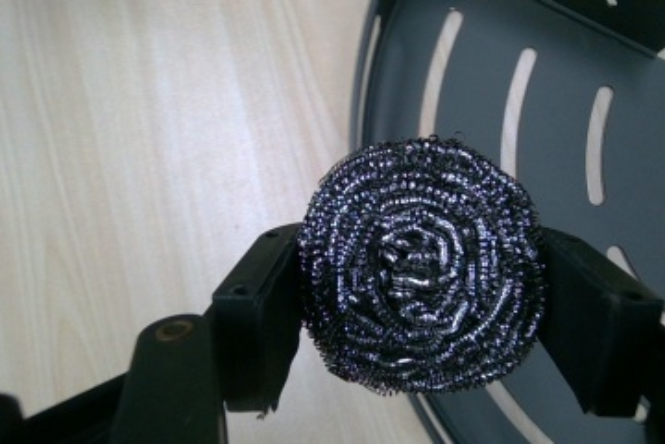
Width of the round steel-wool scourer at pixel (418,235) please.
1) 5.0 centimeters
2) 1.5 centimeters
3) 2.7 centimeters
1
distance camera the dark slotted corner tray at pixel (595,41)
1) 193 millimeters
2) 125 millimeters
1
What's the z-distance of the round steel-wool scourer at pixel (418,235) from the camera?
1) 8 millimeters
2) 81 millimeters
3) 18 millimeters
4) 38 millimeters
2
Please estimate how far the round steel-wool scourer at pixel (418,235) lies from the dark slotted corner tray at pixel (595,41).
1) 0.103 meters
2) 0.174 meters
2
